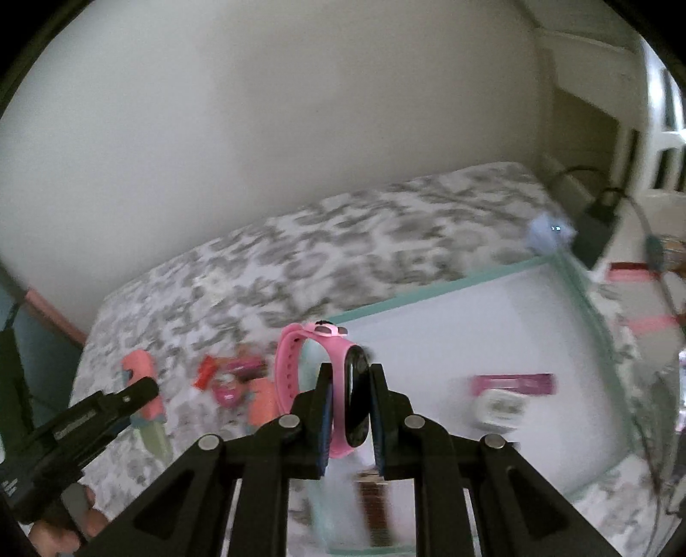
Measured point to point, the surface at column 473, row 115 and the surface at column 278, row 82 are 34 cm apart.
In this photo, of the surface at column 457, row 255 and the surface at column 411, row 111, the one closer to the camera is the surface at column 457, row 255.
When the surface at column 380, row 453 and the surface at column 473, row 115 are compared by camera distance, the farther is the surface at column 473, row 115.
From the camera's viewpoint, the farther of the surface at column 536, row 430 and the surface at column 278, row 82 is the surface at column 278, row 82.
The actual distance between the surface at column 411, row 111 and the surface at column 536, row 430 is close to 48 cm.
Measured from the camera, the surface at column 398, row 271 is 31 cm away.
